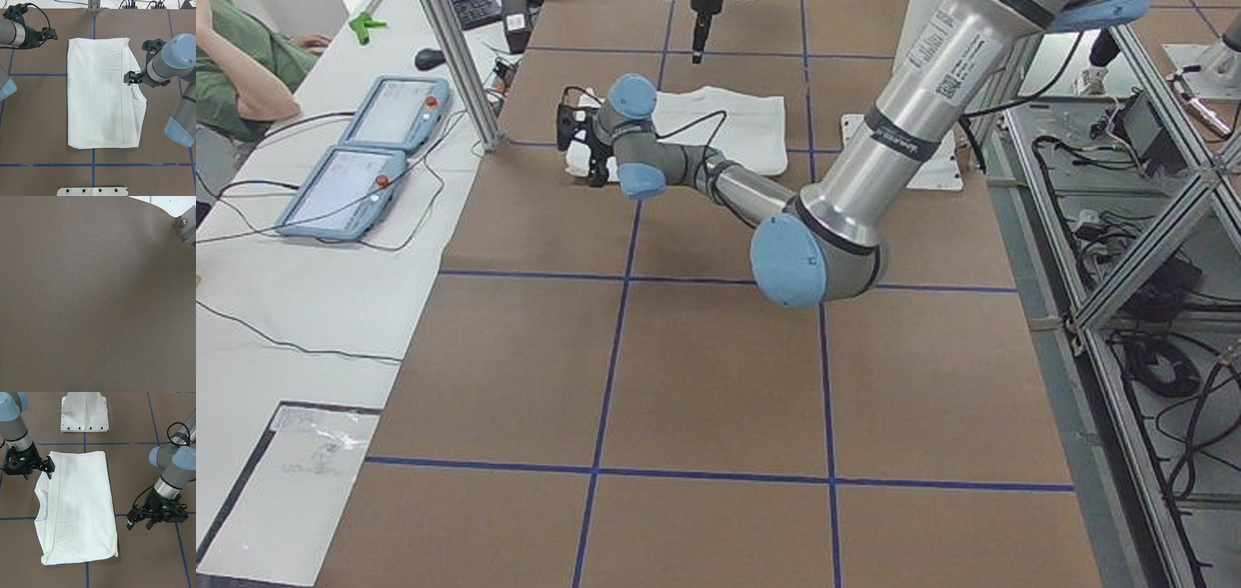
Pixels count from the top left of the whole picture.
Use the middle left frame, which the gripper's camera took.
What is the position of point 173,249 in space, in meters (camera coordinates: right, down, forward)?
(0.075, -0.044, 0.380)

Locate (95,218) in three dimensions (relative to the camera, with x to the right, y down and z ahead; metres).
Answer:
(-0.003, -0.069, 0.345)

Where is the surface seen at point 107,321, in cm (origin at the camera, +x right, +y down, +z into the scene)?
(0.7, 2.2, 30.7)

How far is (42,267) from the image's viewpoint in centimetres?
29.7

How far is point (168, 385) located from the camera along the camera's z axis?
0.312 metres

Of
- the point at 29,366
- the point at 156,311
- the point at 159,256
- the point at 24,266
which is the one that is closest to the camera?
the point at 29,366

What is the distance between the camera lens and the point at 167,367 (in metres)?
0.320

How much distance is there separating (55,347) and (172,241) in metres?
0.177

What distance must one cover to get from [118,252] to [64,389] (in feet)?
0.452

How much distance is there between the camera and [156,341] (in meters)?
0.325

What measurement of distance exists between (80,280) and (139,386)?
97 millimetres

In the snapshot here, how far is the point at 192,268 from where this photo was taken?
383 millimetres

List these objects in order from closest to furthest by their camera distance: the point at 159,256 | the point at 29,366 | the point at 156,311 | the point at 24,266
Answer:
1. the point at 29,366
2. the point at 24,266
3. the point at 156,311
4. the point at 159,256

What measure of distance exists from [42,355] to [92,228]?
13.0cm

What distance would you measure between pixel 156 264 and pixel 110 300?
0.071 metres

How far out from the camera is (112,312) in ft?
1.031

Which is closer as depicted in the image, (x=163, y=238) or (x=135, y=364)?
(x=135, y=364)

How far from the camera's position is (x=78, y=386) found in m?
0.273

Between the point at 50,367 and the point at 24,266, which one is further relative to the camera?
the point at 24,266

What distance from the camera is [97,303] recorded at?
31.0cm

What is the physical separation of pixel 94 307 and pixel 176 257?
0.117m

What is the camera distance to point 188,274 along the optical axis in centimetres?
37.7

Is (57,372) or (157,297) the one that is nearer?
(57,372)
